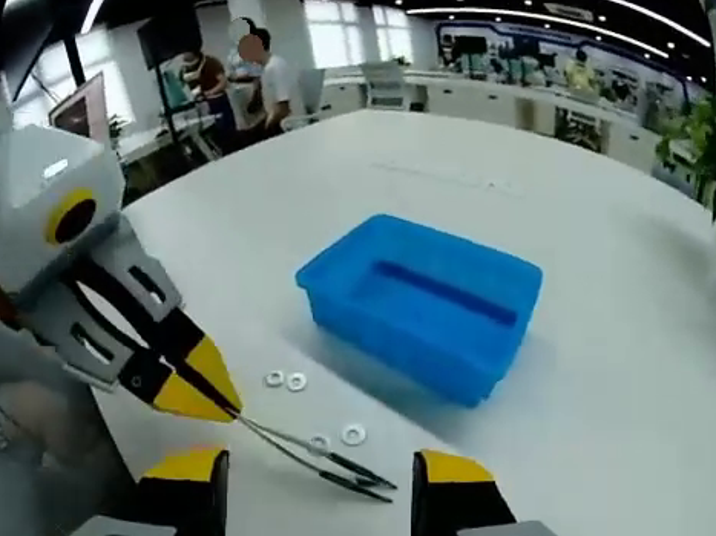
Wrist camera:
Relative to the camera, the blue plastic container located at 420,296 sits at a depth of 29 centimetres.
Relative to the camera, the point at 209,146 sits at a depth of 205 centimetres.
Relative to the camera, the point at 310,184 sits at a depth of 54 centimetres.
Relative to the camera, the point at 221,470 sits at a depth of 8 centimetres.
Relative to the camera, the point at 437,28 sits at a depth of 483 centimetres.
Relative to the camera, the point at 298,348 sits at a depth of 26 centimetres.
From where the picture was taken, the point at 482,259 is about 26 centimetres away.
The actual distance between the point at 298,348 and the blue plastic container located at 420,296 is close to 12 centimetres.
